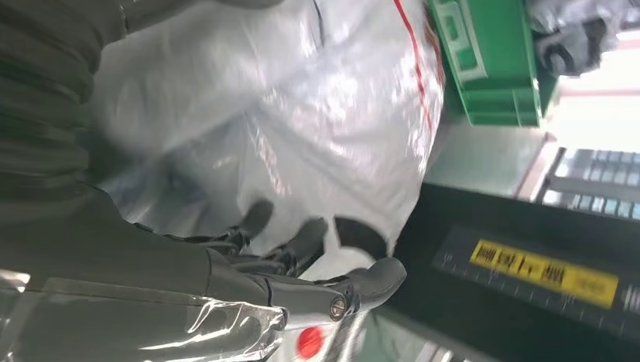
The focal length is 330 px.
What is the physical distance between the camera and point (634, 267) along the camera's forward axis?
21.7cm

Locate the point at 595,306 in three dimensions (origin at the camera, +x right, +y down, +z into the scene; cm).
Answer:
(17.6, 8.0, 21.1)

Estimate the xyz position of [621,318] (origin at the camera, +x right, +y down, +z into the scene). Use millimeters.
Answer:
(183, 84, 202)

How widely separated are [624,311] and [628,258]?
3.8 centimetres

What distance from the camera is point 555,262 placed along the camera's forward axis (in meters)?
0.241

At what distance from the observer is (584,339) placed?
0.203m

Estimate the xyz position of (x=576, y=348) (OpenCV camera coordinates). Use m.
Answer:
(0.157, 0.103, 0.202)

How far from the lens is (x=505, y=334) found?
0.225 metres

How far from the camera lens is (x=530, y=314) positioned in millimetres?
226

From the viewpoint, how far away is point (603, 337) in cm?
19.9

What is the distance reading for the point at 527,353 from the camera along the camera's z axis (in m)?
0.212

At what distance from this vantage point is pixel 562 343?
8.13 inches

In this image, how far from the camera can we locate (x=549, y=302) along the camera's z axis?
225 millimetres
